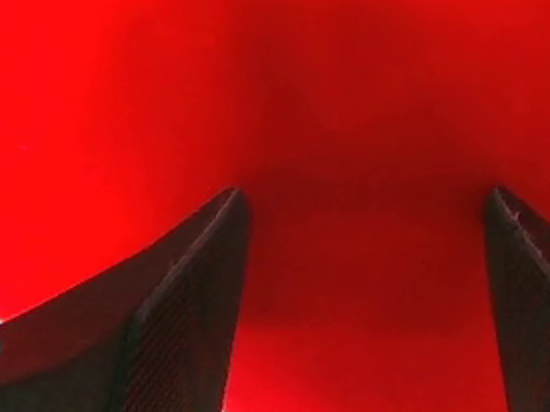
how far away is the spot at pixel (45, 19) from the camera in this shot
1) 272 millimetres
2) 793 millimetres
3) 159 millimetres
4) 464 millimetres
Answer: 3
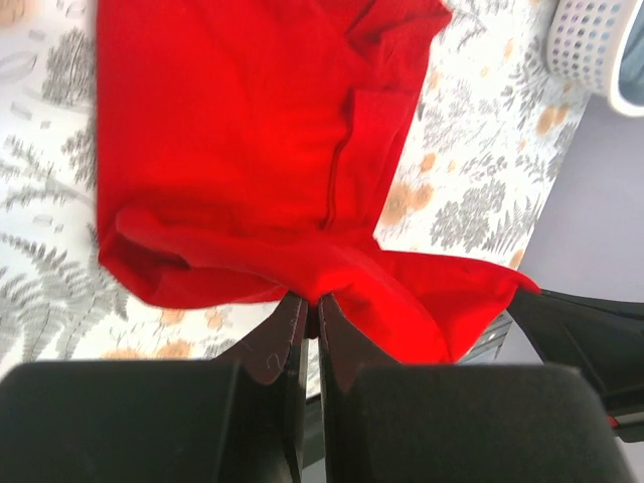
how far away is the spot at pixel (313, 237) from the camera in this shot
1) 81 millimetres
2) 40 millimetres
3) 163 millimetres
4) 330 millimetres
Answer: 4
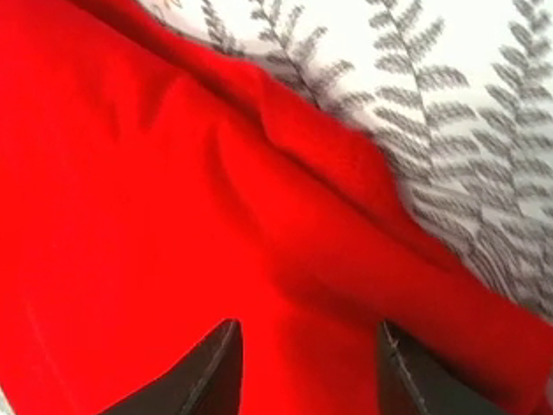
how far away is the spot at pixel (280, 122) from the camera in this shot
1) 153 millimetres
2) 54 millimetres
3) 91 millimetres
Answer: 1
